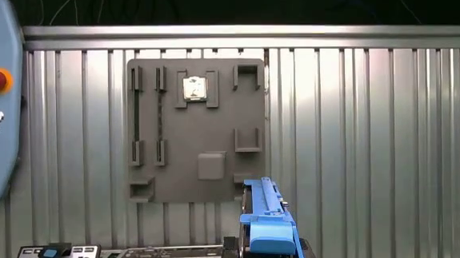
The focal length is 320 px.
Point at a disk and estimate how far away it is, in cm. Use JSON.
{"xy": [268, 230], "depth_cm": 12.7}
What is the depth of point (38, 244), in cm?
47.9
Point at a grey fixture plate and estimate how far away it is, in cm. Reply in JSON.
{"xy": [196, 129], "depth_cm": 47.9}
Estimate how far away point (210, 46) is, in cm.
48.8
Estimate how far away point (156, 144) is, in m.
0.47
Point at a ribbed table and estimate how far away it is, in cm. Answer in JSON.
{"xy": [392, 158], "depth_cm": 50.6}
